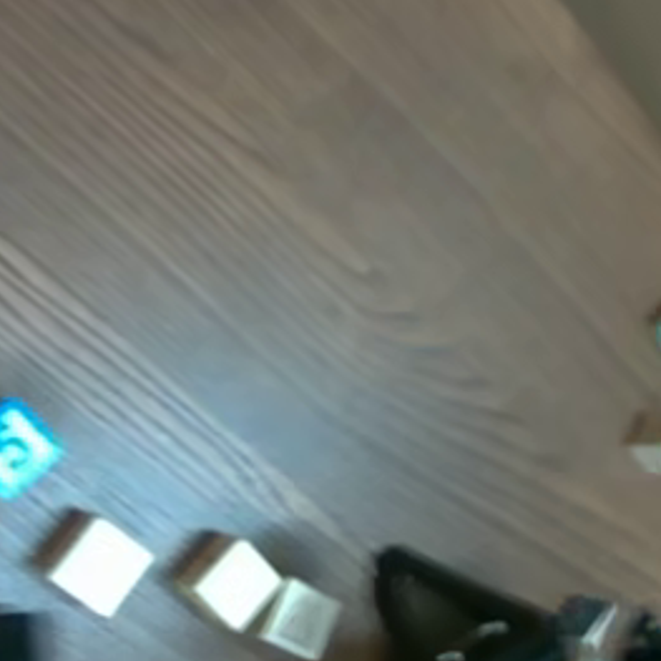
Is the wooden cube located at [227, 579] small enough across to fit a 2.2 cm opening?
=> Nope
